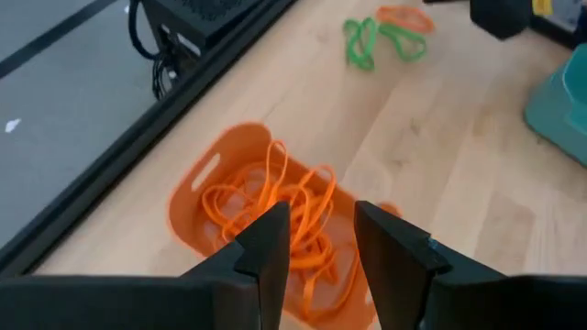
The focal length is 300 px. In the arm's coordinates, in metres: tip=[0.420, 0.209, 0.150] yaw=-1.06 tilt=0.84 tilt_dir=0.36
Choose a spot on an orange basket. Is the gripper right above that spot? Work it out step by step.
Orange basket: at (239, 149)
Where the gripper would land: (279, 275)
Offset right in the picture ~ -0.039 m
Offset up in the picture ~ 0.090 m
Picture right, in the arm's axes = (cos(yaw), sin(yaw)) = (cos(-1.06), sin(-1.06)) = (0.489, -0.872)
Picture up, in the arm's axes = (-sin(yaw), cos(yaw)) = (0.872, 0.489)
Move = offset right * picture right + offset up * picture up = -0.039 * (0.489, -0.872) + 0.090 * (0.872, 0.489) = (0.059, 0.078) m
Goal = tip + move = (0.420, 0.209) + (0.059, 0.078) = (0.479, 0.287) m
Distance to move = sqrt(0.059**2 + 0.078**2) = 0.098 m
Lined up (within 0.02 m)? 0.098 >= 0.02, so no
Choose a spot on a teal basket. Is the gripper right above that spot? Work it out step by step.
Teal basket: at (555, 114)
Where the gripper would land: (279, 275)
Offset right in the picture ~ 0.285 m
Offset up in the picture ~ 0.161 m
Picture right, in the arm's axes = (cos(yaw), sin(yaw)) = (cos(-1.06), sin(-1.06)) = (0.489, -0.872)
Picture up, in the arm's axes = (-sin(yaw), cos(yaw)) = (0.872, 0.489)
Move = offset right * picture right + offset up * picture up = 0.285 * (0.489, -0.872) + 0.161 * (0.872, 0.489) = (0.280, -0.170) m
Goal = tip + move = (0.420, 0.209) + (0.280, -0.170) = (0.700, 0.039) m
Distance to move = sqrt(0.280**2 + (-0.170)**2) = 0.328 m
Lined up (within 0.02 m)? 0.328 >= 0.02, so no
